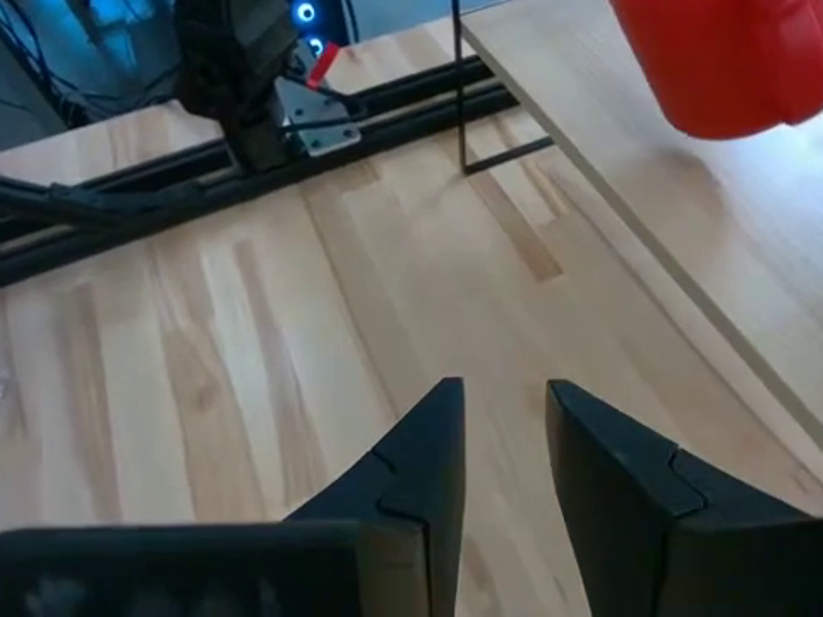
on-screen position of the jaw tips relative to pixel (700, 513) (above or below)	above
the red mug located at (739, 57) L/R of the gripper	right
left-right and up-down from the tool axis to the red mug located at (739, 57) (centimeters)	right 10.5, up 7.3
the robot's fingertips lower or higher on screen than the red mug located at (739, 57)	lower
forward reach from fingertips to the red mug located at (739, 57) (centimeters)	16.2
